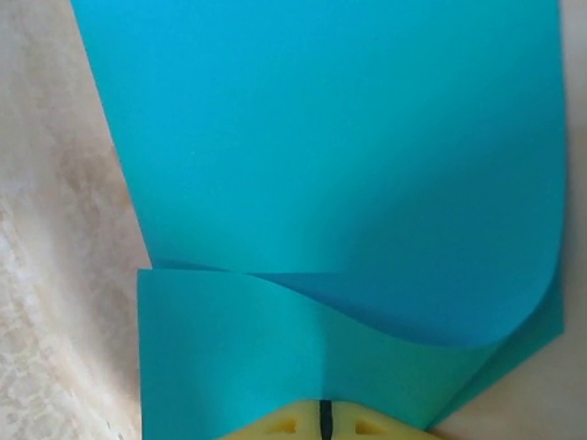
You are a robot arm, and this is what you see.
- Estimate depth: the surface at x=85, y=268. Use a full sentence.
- The surface at x=85, y=268 appears at a camera distance of 16.9 cm.
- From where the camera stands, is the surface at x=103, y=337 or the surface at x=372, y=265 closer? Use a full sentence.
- Weighing the surface at x=103, y=337 against the surface at x=372, y=265 for camera distance, the nearer is the surface at x=372, y=265.
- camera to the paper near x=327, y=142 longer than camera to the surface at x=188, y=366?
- nope
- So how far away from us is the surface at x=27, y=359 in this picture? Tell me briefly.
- The surface at x=27, y=359 sits 27.4 cm from the camera.
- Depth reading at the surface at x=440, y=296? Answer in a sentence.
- The distance from the camera to the surface at x=440, y=296 comes out to 6.9 cm.
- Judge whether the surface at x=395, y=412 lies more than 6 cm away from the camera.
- yep
